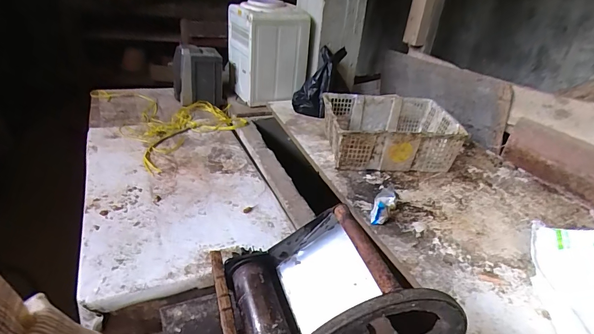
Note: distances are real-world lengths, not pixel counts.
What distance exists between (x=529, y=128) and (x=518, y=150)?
92 millimetres

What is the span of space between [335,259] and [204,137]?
30.89 inches

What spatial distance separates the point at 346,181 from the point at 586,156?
831 millimetres

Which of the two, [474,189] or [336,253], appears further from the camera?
[474,189]

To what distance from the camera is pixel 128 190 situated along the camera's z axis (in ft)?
3.562

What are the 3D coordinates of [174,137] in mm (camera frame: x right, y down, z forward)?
(-490, -120, 1413)

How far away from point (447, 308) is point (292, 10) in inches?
60.07

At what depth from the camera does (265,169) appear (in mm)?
1246

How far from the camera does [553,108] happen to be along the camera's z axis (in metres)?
1.282

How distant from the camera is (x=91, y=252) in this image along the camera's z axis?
870mm

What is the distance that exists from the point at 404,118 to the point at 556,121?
21.21 inches

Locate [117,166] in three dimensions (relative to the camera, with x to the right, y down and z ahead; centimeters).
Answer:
(-61.3, -0.2, 120.1)

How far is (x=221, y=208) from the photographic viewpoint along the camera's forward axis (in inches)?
41.73

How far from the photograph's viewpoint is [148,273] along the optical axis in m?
0.830

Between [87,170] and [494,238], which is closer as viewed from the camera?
[494,238]

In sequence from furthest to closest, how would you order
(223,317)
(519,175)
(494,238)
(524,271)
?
(519,175), (494,238), (524,271), (223,317)

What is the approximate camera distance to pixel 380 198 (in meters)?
1.048

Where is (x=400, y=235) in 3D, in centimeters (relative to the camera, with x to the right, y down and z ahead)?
(29.0, 19.2, 98.3)

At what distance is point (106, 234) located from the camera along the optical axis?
3.009 ft

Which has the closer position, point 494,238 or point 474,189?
point 494,238

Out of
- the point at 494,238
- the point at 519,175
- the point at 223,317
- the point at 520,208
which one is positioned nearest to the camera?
the point at 223,317

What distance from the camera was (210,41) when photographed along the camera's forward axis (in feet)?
8.145

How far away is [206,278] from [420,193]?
28.82 inches
